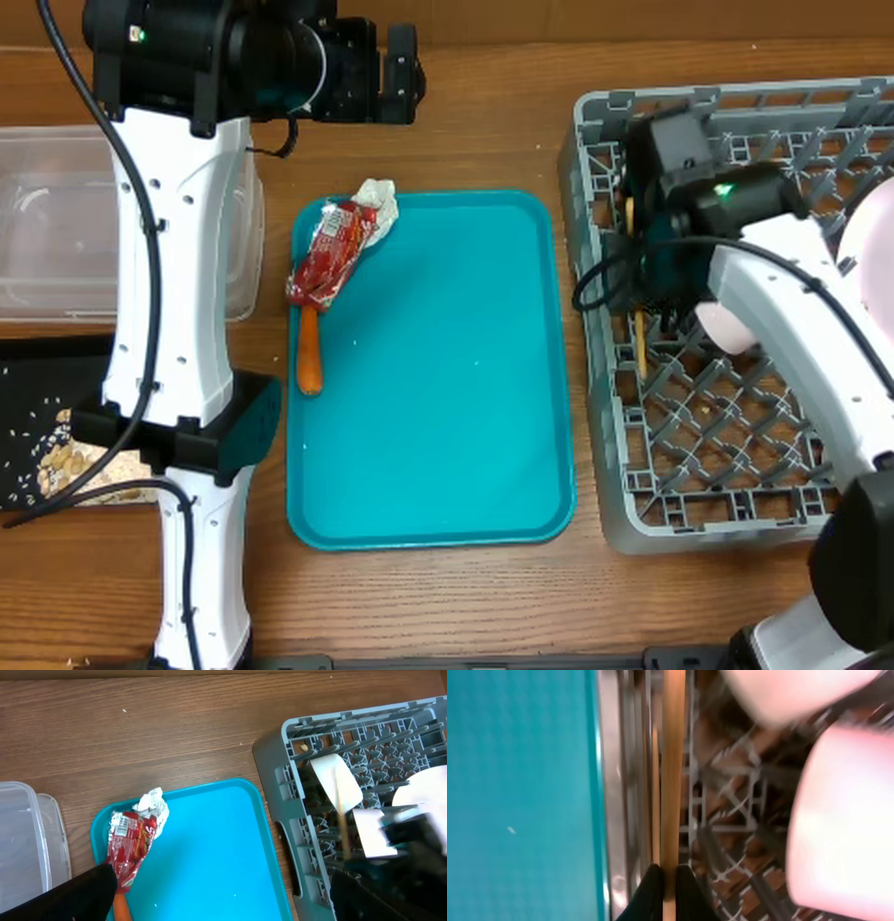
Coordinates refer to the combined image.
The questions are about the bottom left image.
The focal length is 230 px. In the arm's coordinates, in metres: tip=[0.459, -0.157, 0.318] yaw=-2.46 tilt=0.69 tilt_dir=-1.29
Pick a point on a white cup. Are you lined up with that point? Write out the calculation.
White cup: pixel (335, 778)
Going straight down, the gripper lands at: (166, 843)
Gap right in the picture ≈ 0.272 m
Gap up in the picture ≈ 0.115 m
Picture right, in the arm's axes = (cos(yaw), sin(yaw)) = (cos(-2.46), sin(-2.46)) = (-0.777, -0.630)
Picture up, in the arm's axes = (-sin(yaw), cos(yaw)) = (0.630, -0.777)
Move = gap right * picture right + gap up * picture up = 0.272 * (-0.777, -0.630) + 0.115 * (0.630, -0.777) = (-0.139, -0.261) m
Goal = tip + move = (0.459, -0.157) + (-0.139, -0.261) = (0.320, -0.418) m
Distance to move = sqrt((-0.139)^2 + (-0.261)^2) = 0.296 m
Lined up (within 0.02 m)? 0.296 >= 0.02, so no
